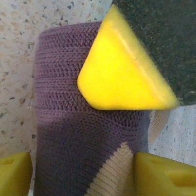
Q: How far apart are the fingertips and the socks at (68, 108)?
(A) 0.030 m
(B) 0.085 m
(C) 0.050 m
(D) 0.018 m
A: (A) 0.030 m
